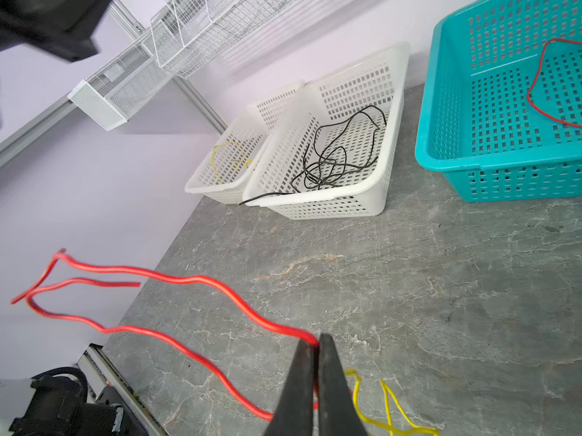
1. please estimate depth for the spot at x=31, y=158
0.623 m
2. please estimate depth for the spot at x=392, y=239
0.342 m
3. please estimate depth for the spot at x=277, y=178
0.499 m
